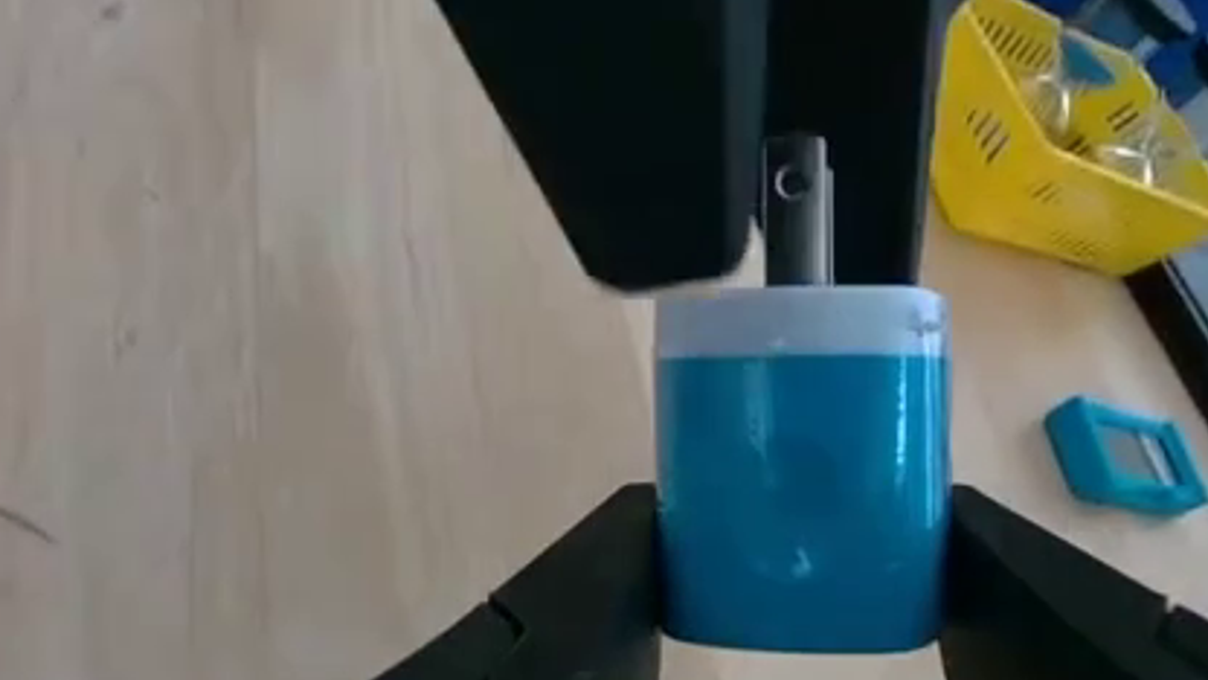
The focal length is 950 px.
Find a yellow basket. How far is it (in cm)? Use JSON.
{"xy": [1029, 196], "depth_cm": 37.0}
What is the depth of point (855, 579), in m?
0.09
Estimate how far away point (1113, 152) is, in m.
0.43
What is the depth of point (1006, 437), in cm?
32.9
